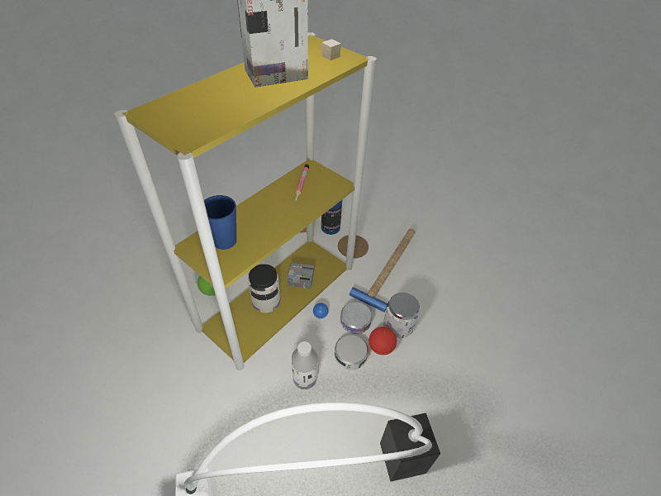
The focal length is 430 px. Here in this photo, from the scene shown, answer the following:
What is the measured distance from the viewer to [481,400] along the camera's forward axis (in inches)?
40.46

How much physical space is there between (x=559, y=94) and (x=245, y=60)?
1.886m

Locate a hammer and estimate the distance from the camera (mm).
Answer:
[382,276], 1241 mm

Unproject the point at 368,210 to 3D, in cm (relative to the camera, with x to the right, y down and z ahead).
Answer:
(13.3, -13.0, 146.7)

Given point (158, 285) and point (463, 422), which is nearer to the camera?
point (463, 422)

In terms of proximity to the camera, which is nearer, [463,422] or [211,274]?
[211,274]

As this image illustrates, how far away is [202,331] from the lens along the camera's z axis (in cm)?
111.7

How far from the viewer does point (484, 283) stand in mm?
1271

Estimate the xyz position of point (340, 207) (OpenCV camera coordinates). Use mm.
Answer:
(29, -126, 1309)

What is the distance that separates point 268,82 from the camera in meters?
0.730

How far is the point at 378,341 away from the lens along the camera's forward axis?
1.059 m

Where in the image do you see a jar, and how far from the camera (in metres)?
(401,314), 1.064 metres

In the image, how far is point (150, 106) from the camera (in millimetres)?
677

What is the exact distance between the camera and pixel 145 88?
196.7cm

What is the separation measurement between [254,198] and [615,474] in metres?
1.009

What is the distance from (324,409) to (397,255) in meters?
0.656

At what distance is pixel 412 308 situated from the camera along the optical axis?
107.7 centimetres

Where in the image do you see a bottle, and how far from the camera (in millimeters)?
(304, 366), 950 millimeters

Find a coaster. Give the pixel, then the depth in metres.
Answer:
(359, 246), 1.346 metres

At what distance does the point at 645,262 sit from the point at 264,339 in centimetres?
121.2

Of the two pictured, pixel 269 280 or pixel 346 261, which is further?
pixel 346 261
